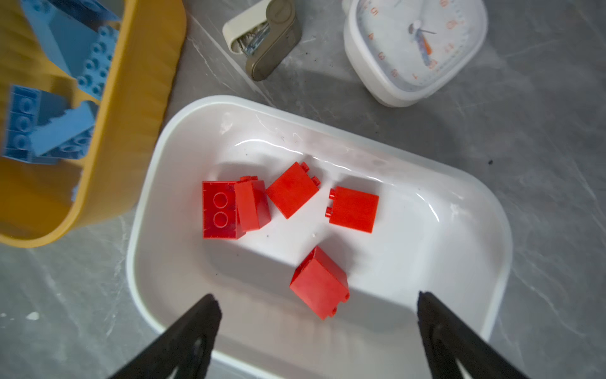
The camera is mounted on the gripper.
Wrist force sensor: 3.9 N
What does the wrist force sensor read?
3.9 N

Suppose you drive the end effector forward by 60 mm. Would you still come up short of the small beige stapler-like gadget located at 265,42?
Yes

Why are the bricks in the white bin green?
The bricks in the white bin are actually red, not green.

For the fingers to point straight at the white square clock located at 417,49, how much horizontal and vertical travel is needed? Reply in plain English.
Needs 79 mm to the right and 102 mm up to point at the white square clock located at 417,49.

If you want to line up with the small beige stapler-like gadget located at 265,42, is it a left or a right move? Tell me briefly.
Left.

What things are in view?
There are red bricks in a white bin, blue bricks in a yellow bin, a small stapler, a white dial clock or timer, and dark gripper fingers on a grey surface.

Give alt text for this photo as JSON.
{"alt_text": "Top-down view of toy bricks in two plastic bins on a grey marbled surface, with a stapler and a clock nearby"}

